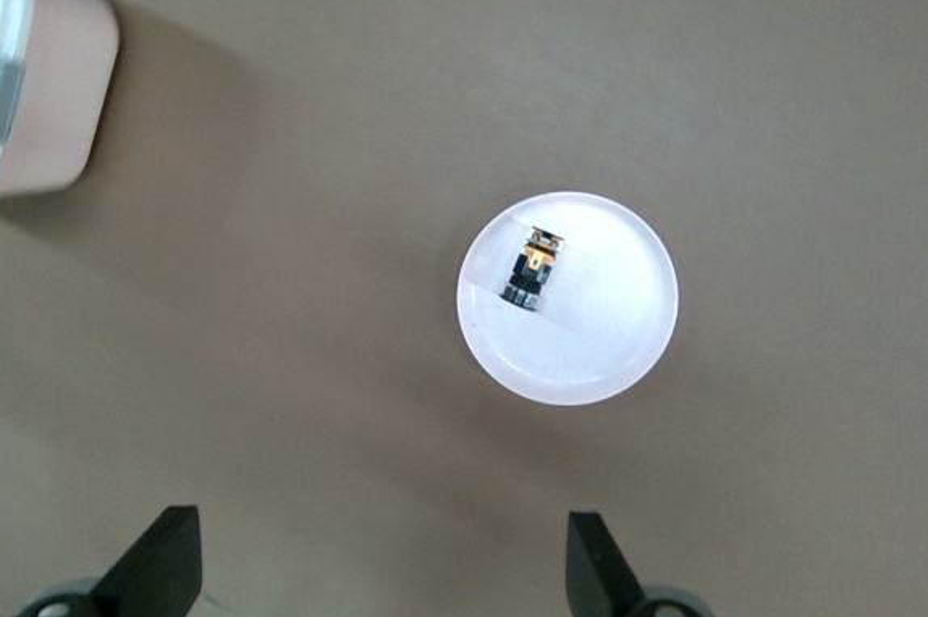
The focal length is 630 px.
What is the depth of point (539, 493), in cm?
58.9
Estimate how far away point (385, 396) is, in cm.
60.3
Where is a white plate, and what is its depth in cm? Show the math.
Pixel: (597, 335)
Endpoints: (458, 298), (676, 298)
Apparent span = 676 - 458 = 218 px
True span ≈ 18.5 cm
Distance = focal length × true span / apparent span = 630 × 18.5 / 218 = 53.5 cm
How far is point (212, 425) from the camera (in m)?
0.65
